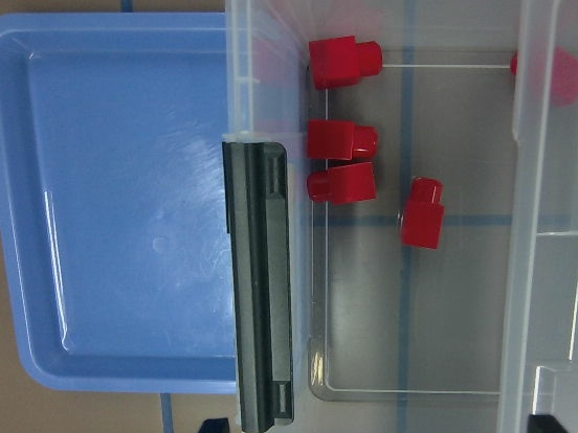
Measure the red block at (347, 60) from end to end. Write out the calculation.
True span ≈ 5.7 cm
Edge pixels: (311, 66), (381, 56)
Apparent span = √((381 - 311)² + (66 - 56)²) = 71 px
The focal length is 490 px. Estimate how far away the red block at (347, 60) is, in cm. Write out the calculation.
Depth = focal length · true span / apparent span = 490 · 5.7 / 71 = 39.3 cm
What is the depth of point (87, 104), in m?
0.430
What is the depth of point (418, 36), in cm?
39.9
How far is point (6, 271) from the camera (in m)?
0.439
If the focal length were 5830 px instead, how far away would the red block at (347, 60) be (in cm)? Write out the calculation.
Depth = focal length · true span / apparent span = 5830 · 5.7 / 71 = 468.0 cm
